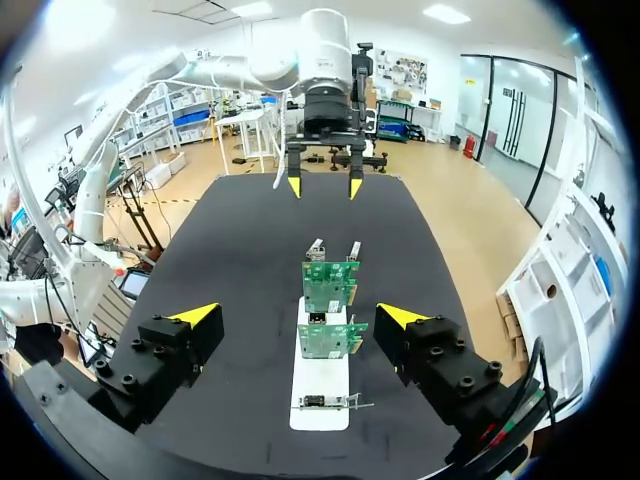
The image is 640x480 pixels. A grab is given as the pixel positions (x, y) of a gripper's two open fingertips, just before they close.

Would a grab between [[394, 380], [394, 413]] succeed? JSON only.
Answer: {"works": false, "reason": "misses"}

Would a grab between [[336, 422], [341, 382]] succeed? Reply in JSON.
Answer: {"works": true}

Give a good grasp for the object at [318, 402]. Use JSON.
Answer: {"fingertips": [[340, 419], [341, 384]]}

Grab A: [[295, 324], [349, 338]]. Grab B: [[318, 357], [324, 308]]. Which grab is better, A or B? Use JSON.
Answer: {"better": "B", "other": "finger_hits_object"}

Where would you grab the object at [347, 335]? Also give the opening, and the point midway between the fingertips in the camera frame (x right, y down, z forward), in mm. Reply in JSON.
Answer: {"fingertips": [[292, 339], [369, 330]], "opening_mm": 78, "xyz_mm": [26, 103, 192]}

